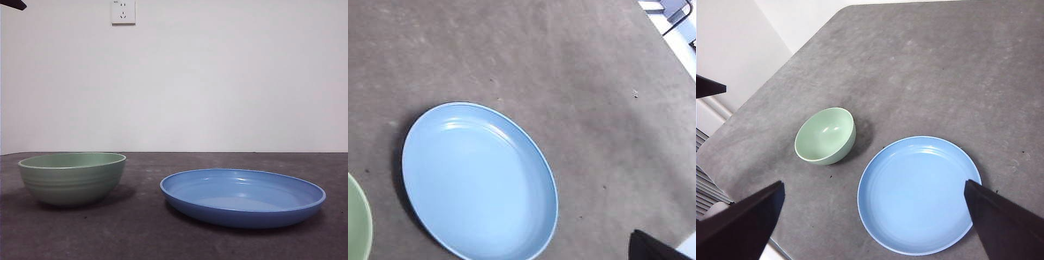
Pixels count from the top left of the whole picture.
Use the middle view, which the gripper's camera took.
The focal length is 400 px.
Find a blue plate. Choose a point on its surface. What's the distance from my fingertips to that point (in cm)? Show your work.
Where the fingertips would meet: at (485, 243), depth ≈ 12.3 cm
Blue plate: at (478, 184), depth ≈ 46.7 cm
Forward = object depth − fingertip depth = 46.7 − 12.3 = 34.4 cm
Right of the fingertips ≈ -0.6 cm
Down from the fingertips ≈ 1.4 cm
Straight-line distance = √(forward² + right² + down²) = √(34.4² + (-0.6)² + 1.4²) = 34.4 cm
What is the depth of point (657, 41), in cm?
95.1
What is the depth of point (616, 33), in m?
0.86
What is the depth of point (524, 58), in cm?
64.6
